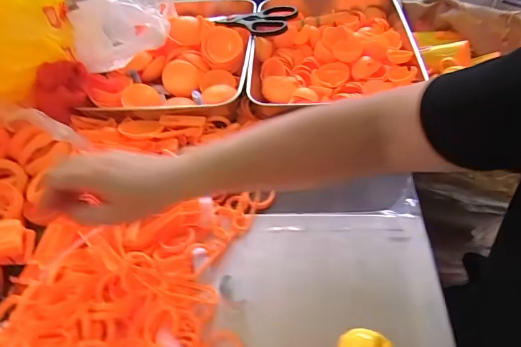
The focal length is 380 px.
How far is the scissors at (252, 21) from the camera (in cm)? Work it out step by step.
Edges: (211, 22), (296, 8)
True size parallel to the image plane ≈ 14.2 cm
Size in pixels = √((296 − 211)² + (22 − 8)²) = 86 px
Distance from the camera = focal length × true size / size in pixels = 380 × 14.2 / 86 = 62.7 cm
